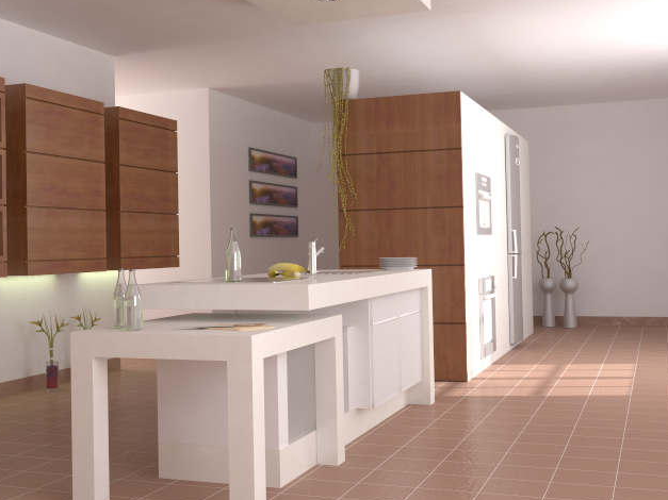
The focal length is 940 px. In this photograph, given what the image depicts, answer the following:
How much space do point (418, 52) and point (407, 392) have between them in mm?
3160

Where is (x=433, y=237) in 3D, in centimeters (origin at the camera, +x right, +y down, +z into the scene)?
(68, -9, 661)

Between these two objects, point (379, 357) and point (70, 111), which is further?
point (70, 111)

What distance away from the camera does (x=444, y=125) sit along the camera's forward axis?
657 centimetres

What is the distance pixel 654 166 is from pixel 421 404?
6100 mm

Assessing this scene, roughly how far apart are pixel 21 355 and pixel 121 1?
244cm

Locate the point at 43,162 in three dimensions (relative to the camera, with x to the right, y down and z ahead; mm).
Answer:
(-1853, -559, 5906)

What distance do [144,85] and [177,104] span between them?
1.50 ft

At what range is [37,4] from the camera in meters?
5.78

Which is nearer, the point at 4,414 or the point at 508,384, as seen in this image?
the point at 4,414

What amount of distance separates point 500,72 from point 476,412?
4.23 m

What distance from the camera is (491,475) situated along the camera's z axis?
12.9ft

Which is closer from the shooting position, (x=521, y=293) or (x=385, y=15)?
(x=385, y=15)

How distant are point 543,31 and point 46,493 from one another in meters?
5.00

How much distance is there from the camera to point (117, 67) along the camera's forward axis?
25.8 ft

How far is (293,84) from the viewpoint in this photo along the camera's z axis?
8978 mm

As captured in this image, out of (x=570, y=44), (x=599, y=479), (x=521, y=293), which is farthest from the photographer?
(x=521, y=293)

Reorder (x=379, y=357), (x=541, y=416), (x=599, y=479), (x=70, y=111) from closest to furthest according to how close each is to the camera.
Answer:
(x=599, y=479) → (x=379, y=357) → (x=541, y=416) → (x=70, y=111)

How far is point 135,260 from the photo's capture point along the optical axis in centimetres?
699

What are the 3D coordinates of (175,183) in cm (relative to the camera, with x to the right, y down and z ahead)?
(-129, -54, 760)

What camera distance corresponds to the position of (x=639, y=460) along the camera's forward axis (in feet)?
13.7

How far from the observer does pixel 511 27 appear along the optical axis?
6.85m

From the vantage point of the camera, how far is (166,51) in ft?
23.9
